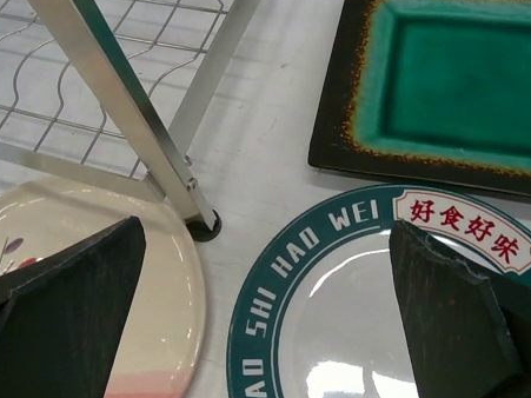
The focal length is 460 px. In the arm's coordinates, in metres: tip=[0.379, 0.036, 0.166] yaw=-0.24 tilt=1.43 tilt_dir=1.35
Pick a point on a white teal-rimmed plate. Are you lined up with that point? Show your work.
White teal-rimmed plate: at (320, 373)
Spot straight below the gripper: (300, 332)
Gap right in the picture ≈ 0.012 m
Gap up in the picture ≈ -0.022 m
Picture right, in the arm's axes = (cos(yaw), sin(yaw)) = (cos(-0.24), sin(-0.24)) = (0.971, -0.238)
Picture up, in the arm's axes = (-sin(yaw), cos(yaw)) = (0.238, 0.971)
Move = gap right · picture right + gap up · picture up = 0.012 · (0.971, -0.238) + (-0.022) · (0.238, 0.971) = (0.006, -0.024) m
Target = tip + move = (0.379, 0.036) + (0.006, -0.024) = (0.385, 0.012) m
Length of the move = √(0.006² + (-0.024)²) = 0.025 m
Lined up (within 0.02 m)? 0.025 ≥ 0.02, so no
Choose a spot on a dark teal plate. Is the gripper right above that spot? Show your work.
Dark teal plate: at (488, 79)
Spot straight below the gripper: (300, 332)
Gap right in the picture ≈ 0.140 m
Gap up in the picture ≈ 0.176 m
Picture right, in the arm's axes = (cos(yaw), sin(yaw)) = (cos(-0.24), sin(-0.24)) = (0.971, -0.238)
Picture up, in the arm's axes = (-sin(yaw), cos(yaw)) = (0.238, 0.971)
Move = gap right · picture right + gap up · picture up = 0.140 · (0.971, -0.238) + 0.176 · (0.238, 0.971) = (0.178, 0.138) m
Target = tip + move = (0.379, 0.036) + (0.178, 0.138) = (0.557, 0.174) m
Length of the move = √(0.178² + 0.138²) = 0.225 m
Lined up (within 0.02 m)? 0.225 ≥ 0.02, so no
